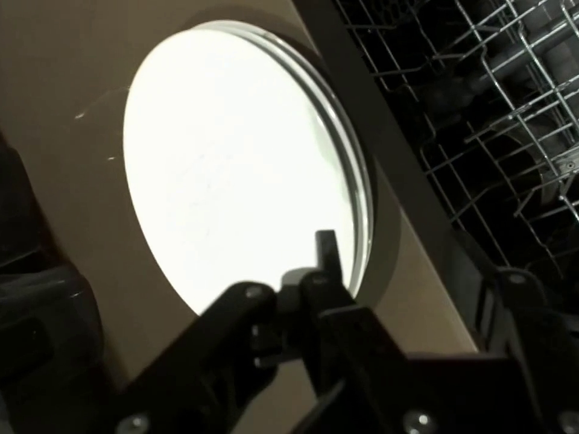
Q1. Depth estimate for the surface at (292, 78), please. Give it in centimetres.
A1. 22.0 cm.

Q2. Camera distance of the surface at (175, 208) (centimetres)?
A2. 34.1 cm.

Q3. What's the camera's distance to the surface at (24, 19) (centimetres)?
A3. 45.3 cm.

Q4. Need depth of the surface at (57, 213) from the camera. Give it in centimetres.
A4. 55.8 cm.

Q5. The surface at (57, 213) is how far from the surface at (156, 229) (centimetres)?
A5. 26.4 cm.

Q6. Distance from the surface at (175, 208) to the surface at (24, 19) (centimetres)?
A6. 28.1 cm.

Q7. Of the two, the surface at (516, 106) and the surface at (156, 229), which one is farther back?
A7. The surface at (516, 106).

